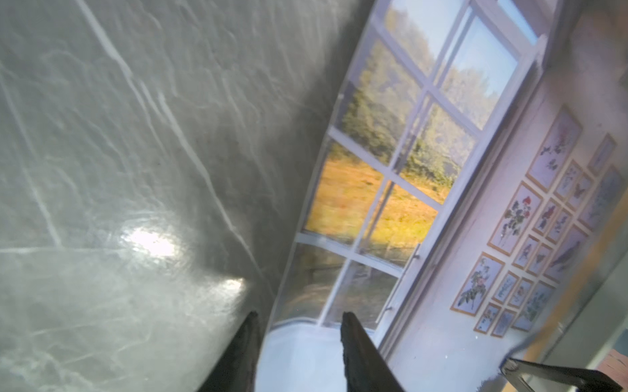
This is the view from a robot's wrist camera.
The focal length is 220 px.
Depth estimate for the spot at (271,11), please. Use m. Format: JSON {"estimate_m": 0.087}
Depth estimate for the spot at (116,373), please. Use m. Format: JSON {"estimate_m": 0.099}
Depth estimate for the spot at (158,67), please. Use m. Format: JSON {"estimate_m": 0.079}
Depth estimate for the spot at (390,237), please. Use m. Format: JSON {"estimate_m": 0.132}
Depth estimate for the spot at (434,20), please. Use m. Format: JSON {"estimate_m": 0.100}
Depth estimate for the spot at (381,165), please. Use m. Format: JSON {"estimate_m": 0.116}
